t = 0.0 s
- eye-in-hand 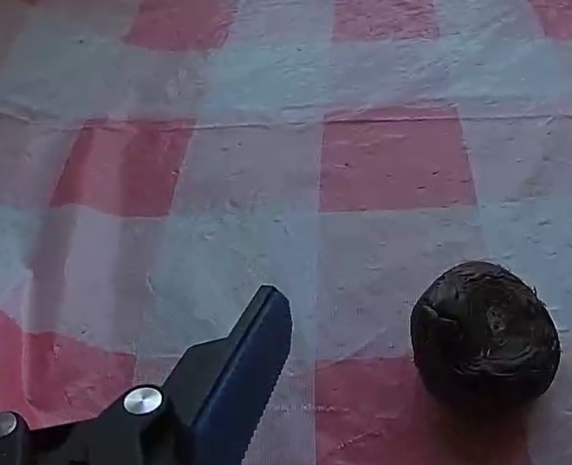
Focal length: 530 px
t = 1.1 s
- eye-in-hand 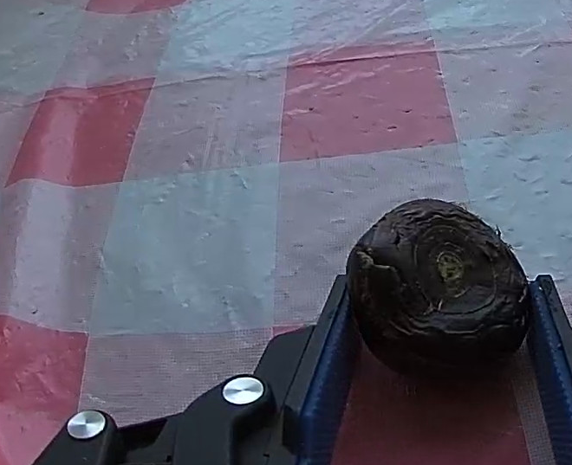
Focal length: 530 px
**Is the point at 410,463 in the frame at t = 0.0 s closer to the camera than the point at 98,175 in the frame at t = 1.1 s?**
Yep

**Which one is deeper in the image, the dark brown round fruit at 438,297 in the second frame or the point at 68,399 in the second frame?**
The point at 68,399 in the second frame

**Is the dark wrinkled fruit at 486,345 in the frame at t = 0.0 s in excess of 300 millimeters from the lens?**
Nope

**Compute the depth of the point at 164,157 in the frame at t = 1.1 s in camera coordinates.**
Approximately 184 millimeters

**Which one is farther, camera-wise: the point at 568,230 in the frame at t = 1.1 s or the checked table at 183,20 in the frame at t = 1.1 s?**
The checked table at 183,20 in the frame at t = 1.1 s

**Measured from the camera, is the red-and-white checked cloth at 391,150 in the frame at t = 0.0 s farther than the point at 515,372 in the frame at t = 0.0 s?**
Yep

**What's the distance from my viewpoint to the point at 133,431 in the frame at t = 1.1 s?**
Approximately 89 millimeters

